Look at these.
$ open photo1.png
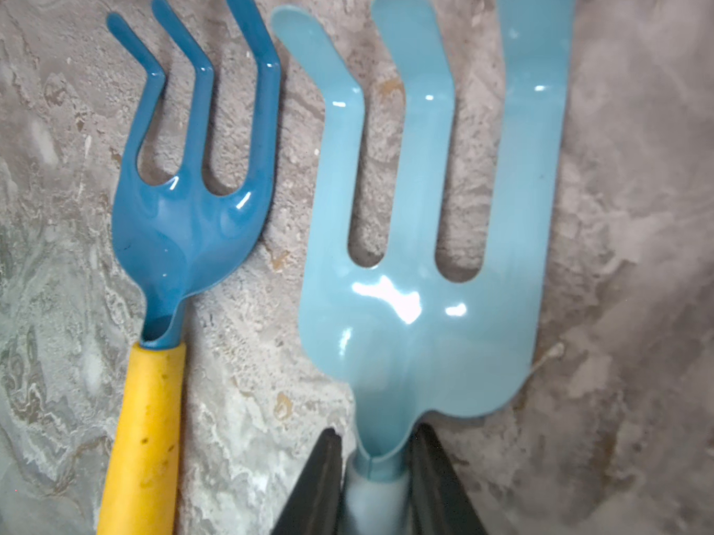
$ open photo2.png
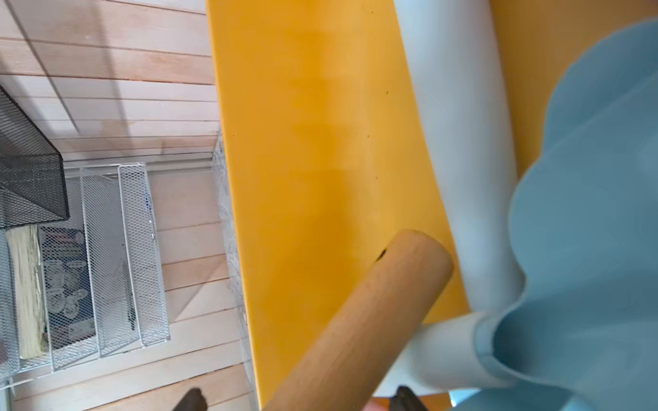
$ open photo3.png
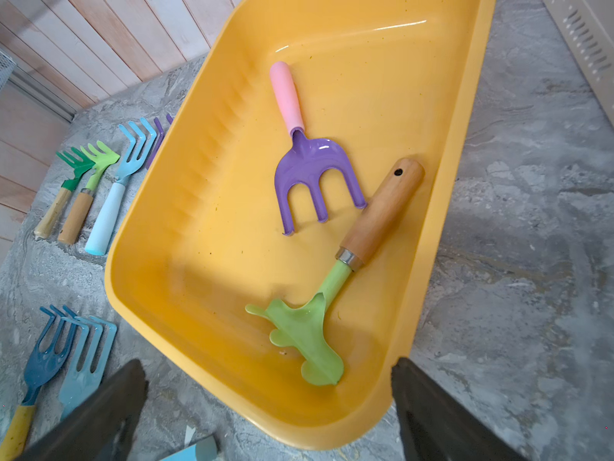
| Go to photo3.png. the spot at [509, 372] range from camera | 166 millimetres |
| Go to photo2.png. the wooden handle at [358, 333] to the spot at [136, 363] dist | 733 millimetres |
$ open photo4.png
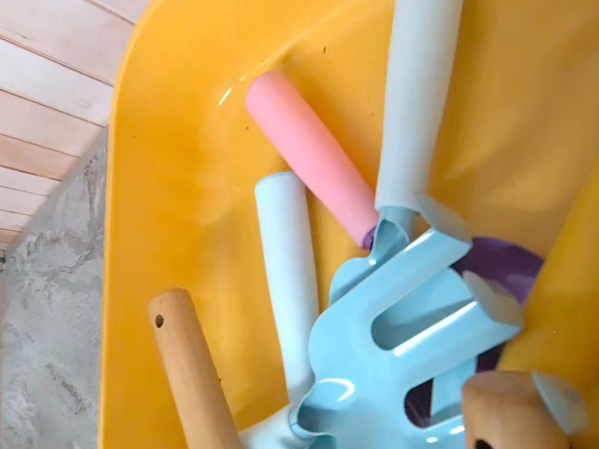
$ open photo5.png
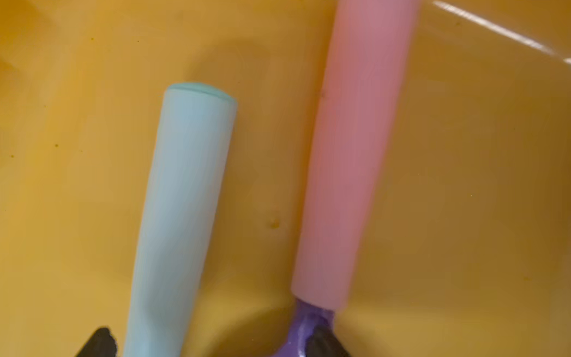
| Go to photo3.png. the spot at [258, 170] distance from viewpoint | 275 millimetres |
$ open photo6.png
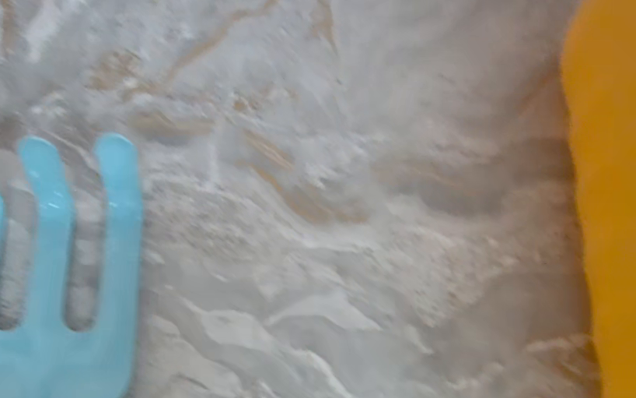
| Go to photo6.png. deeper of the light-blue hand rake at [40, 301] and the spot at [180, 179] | The spot at [180, 179] |
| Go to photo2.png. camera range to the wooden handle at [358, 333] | 93 millimetres |
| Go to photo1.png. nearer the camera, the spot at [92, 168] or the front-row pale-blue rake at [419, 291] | The front-row pale-blue rake at [419, 291] |
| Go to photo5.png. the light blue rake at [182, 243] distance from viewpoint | 105 millimetres |
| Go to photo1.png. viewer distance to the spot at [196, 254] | 126 millimetres |
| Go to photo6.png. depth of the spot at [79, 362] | 151 millimetres |
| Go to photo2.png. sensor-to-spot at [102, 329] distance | 575 millimetres |
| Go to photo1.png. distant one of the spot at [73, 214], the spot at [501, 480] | The spot at [73, 214] |
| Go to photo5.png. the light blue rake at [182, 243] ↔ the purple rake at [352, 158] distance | 55 millimetres |
